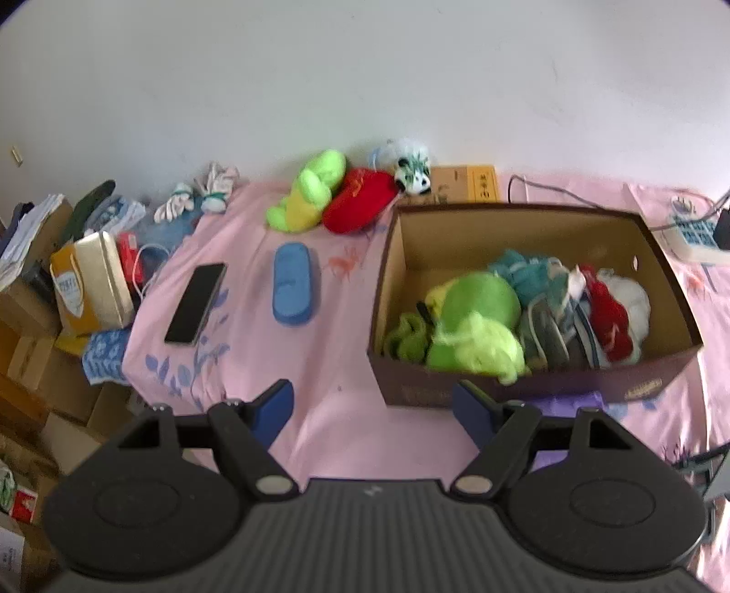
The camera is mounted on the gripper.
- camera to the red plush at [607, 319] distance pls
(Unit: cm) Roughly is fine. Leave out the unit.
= 27
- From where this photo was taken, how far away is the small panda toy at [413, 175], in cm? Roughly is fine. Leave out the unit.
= 54
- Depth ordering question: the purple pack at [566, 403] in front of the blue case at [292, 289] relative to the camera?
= yes
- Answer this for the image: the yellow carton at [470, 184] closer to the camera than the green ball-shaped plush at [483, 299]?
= no
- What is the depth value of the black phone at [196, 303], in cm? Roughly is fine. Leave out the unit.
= 51
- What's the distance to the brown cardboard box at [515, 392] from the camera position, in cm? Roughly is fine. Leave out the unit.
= 25
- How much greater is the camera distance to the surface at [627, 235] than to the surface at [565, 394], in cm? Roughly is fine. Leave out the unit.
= 9
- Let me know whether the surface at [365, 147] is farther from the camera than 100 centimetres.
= no
